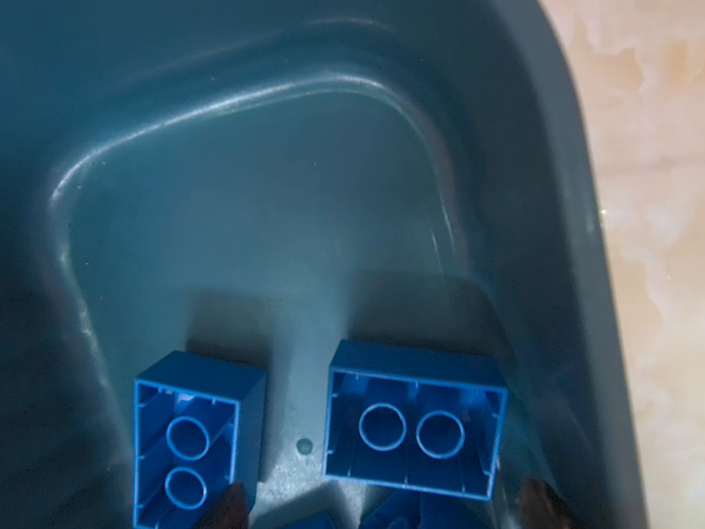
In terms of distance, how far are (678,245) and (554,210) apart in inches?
3.37

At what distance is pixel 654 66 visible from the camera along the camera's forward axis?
0.110 m

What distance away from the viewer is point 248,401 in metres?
0.126

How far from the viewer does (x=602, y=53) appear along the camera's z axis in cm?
11.2

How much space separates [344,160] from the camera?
4.99 inches

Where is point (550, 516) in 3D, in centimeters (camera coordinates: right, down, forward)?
(3.8, 4.6, 7.8)

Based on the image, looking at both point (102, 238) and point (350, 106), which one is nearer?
point (350, 106)

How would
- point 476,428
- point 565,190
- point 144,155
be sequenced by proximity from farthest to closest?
point 144,155 > point 476,428 > point 565,190

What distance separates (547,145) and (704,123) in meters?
0.090

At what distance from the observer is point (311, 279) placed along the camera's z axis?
0.444 feet

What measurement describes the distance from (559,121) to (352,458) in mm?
100

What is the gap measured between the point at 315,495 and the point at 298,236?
87 mm

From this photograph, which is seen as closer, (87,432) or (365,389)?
(365,389)

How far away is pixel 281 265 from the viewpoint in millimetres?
136

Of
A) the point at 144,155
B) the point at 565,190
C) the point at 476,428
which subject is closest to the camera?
the point at 565,190

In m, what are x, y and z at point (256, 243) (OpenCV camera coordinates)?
(-0.030, -0.006, 0.136)

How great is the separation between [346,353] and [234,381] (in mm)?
35

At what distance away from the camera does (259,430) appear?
139 mm

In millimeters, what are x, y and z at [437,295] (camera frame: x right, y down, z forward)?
(27, 9, 129)

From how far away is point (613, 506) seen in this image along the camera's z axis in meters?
0.066

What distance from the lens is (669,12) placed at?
0.353ft

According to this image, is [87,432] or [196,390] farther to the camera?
[87,432]
